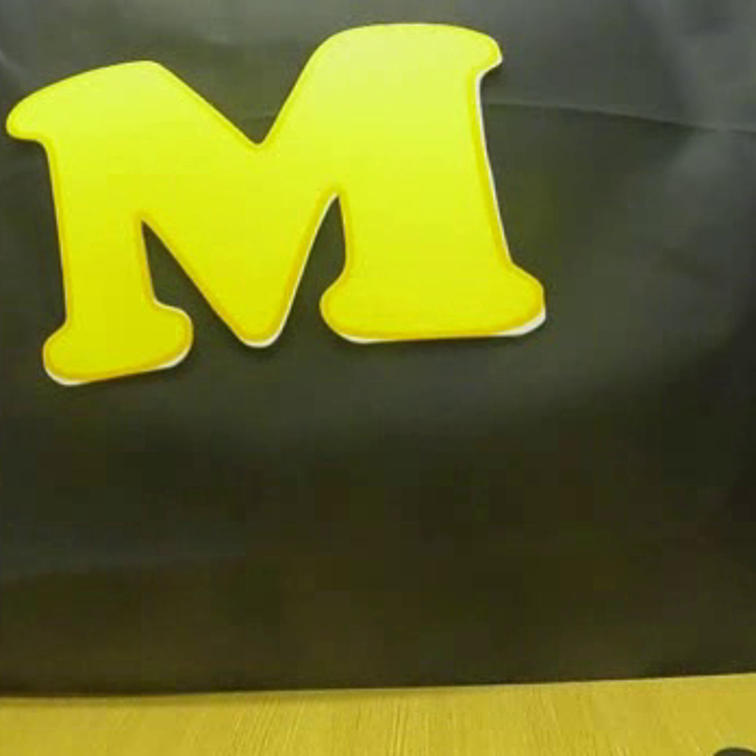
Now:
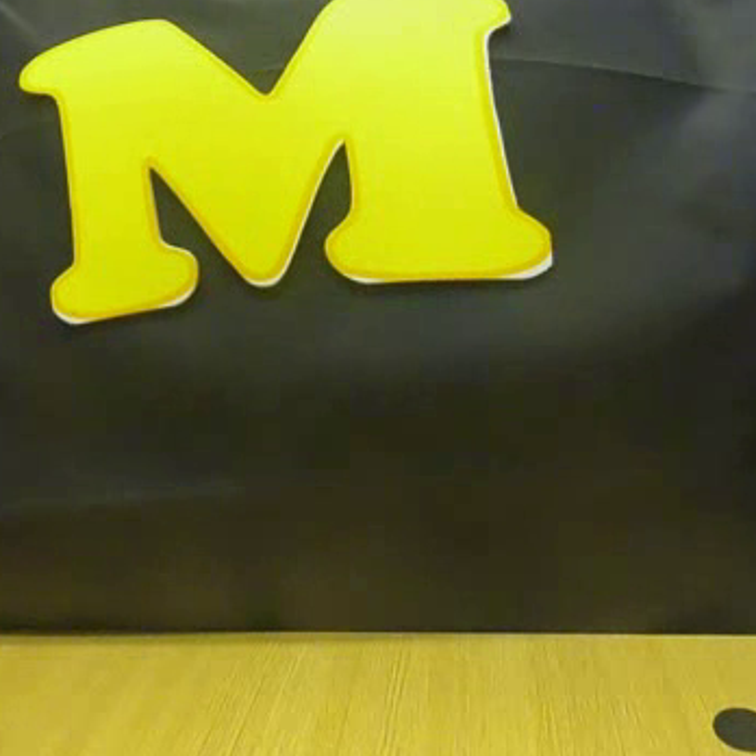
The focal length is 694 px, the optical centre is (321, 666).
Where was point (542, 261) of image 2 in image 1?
[534, 317]
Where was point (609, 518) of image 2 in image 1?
[601, 567]
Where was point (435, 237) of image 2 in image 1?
[430, 294]
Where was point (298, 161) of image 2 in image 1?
[292, 216]
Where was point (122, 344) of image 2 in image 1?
[117, 405]
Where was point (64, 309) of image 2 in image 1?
[57, 370]
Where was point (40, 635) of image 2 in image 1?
[36, 694]
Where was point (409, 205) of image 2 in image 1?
[403, 261]
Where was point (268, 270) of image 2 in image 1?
[263, 330]
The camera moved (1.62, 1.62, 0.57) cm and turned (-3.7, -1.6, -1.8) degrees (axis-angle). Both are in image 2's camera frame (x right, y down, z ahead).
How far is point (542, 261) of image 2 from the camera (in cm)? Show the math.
In image 1: (534, 317)
Lens distortion: too large to triangulate
Depth ≈ 37.1 cm
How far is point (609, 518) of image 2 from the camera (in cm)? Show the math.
In image 1: (601, 567)
Lens distortion: too large to triangulate
Depth ≈ 50.7 cm
